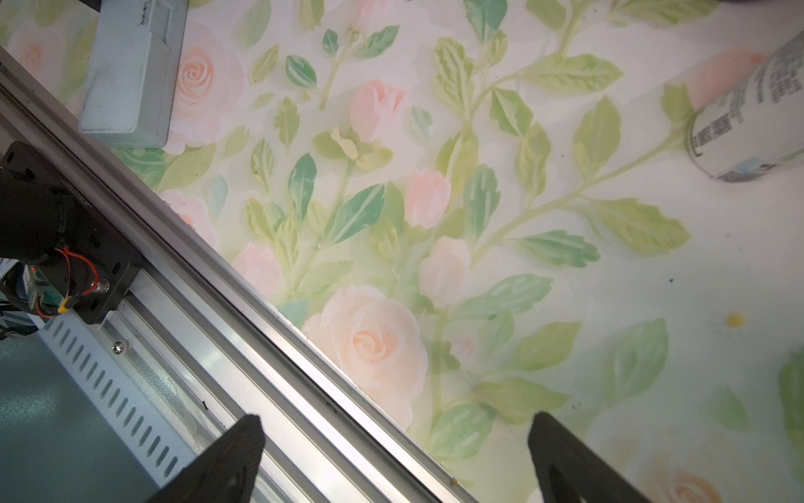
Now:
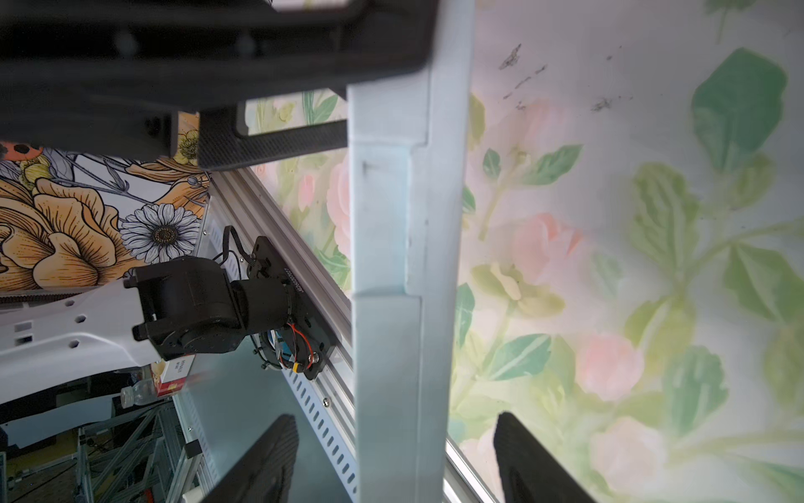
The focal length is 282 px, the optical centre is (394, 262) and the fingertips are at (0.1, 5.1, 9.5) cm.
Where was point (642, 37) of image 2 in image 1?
out of view
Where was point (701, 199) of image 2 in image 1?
[474, 60]
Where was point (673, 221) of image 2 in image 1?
[460, 77]
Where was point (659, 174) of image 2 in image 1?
[449, 45]
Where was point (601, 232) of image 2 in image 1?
[416, 91]
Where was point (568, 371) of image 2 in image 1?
[398, 212]
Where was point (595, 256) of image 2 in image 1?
[413, 110]
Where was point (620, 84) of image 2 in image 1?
out of view
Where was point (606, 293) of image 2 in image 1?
[422, 138]
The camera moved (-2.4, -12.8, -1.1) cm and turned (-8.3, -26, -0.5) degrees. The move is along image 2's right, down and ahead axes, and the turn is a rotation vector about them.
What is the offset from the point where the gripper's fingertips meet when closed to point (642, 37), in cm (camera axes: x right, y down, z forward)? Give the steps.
Match in image 1: out of view, so can't triangulate
Depth ≈ 15.8 cm
Right of the camera ≈ 13.9 cm
Down from the camera ≈ -11.8 cm
From the fingertips = (right, down, depth) - fingertips = (13.9, -11.8, 15.8) - (0.1, 5.1, 9.5) = (13.8, -16.9, 6.3) cm
Would the fingertips close on that exact spot? no
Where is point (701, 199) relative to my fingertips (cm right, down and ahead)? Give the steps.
Match in image 1: (474, 60)
Lens distortion: small
Without the rotation = (474, 60) rotated by (8.3, 26, 0.5) degrees = (681, -93)
Shift in y = -93 - 199 = -292 px
Pixels from centre = -93 - 262 = -355 px
Depth = (focal length * move down - pixels from centre * move ahead) / shift = (282 * (-12.8) - (-355) * (-1.1)) / (-292) = (-3609.6 - 390.5) / (-292) = -4000.1 / (-292) = 13.7 cm
Right of the camera ≈ 15.0 cm
Down from the camera ≈ -2.9 cm
From the fingertips = (right, down, depth) - fingertips = (15.0, -2.9, 13.7) - (0.1, 5.1, 9.5) = (14.9, -8.0, 4.2) cm
Would the fingertips close on that exact spot? no
